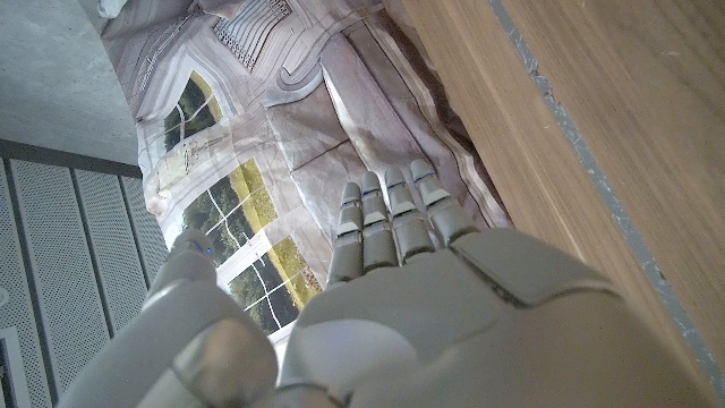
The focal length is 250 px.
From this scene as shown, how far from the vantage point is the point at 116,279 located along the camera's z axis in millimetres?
1123

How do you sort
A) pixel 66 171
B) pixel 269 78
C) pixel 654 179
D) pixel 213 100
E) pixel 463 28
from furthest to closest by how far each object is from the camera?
pixel 66 171, pixel 213 100, pixel 269 78, pixel 463 28, pixel 654 179

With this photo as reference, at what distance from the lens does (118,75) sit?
77.8 centimetres

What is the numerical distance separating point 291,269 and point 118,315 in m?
1.079

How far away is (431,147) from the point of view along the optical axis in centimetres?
52.4

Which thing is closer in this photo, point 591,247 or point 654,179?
point 654,179

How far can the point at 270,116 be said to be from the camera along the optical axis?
610mm

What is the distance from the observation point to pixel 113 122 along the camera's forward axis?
1159 millimetres

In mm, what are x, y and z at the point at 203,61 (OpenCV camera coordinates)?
(-406, -360, 670)

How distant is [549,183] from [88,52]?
137.3 cm

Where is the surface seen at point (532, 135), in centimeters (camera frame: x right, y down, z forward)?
(21.0, -8.2, 30.2)

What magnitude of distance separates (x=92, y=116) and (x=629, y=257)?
1.676 metres

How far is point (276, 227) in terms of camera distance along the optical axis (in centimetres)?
53.0

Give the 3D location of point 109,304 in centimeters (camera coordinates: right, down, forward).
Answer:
(-104.0, 36.4, 106.6)

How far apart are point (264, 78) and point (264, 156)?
0.212 m

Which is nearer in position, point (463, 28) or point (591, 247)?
point (591, 247)

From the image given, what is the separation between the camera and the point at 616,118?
19.1 centimetres

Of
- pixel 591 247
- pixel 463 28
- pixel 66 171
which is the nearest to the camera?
pixel 591 247

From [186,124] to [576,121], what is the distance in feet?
2.789

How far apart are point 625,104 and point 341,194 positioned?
0.416 meters

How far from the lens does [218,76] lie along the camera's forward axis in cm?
68.0

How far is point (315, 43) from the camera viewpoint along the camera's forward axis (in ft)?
1.839
